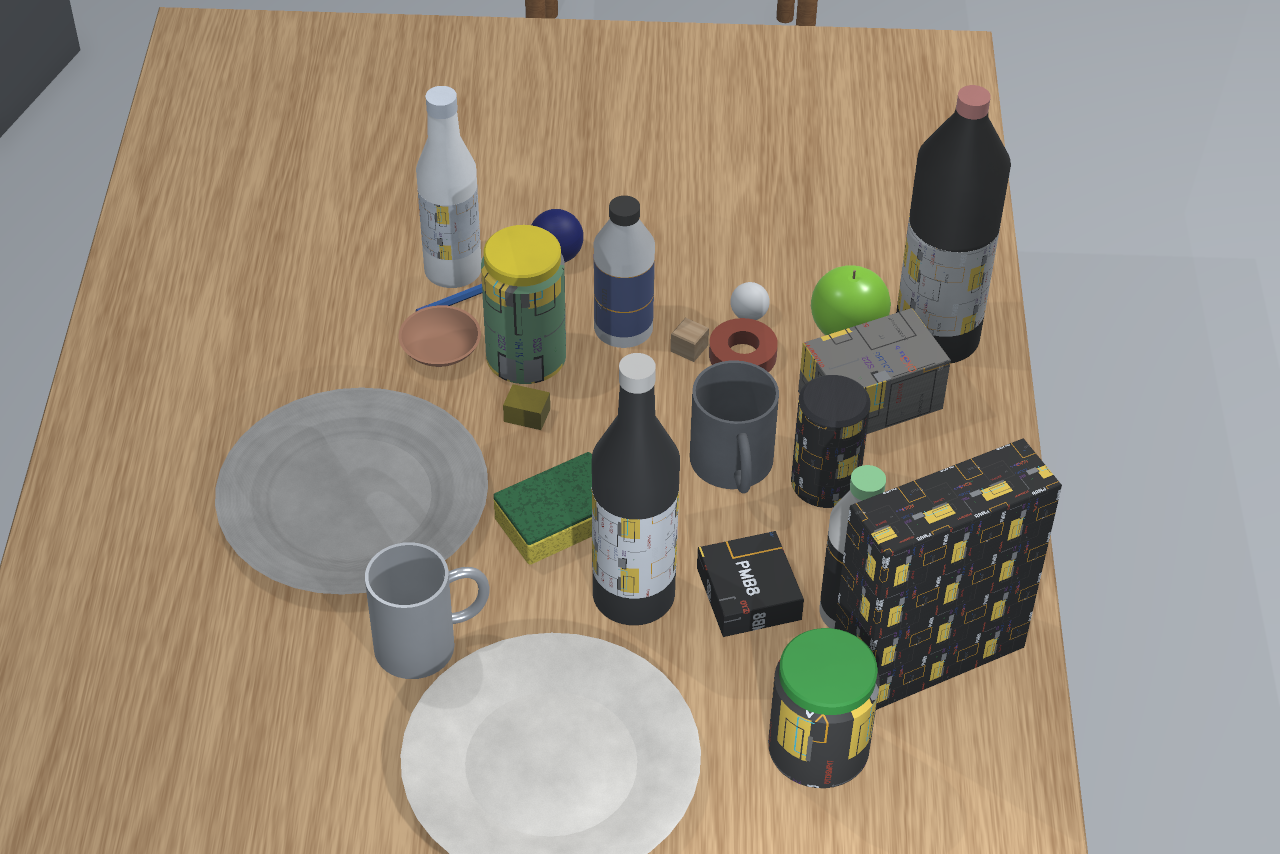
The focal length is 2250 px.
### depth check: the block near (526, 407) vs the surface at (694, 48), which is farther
the surface at (694, 48)

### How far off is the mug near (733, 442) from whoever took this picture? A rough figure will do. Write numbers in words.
two hundred ten centimetres

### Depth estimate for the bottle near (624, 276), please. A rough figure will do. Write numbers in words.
two hundred twenty centimetres

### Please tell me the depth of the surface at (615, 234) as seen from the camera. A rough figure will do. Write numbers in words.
two hundred eighteen centimetres

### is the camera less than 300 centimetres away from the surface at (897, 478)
yes

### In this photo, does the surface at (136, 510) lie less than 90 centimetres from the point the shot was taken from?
no

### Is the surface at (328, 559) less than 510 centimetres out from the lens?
yes

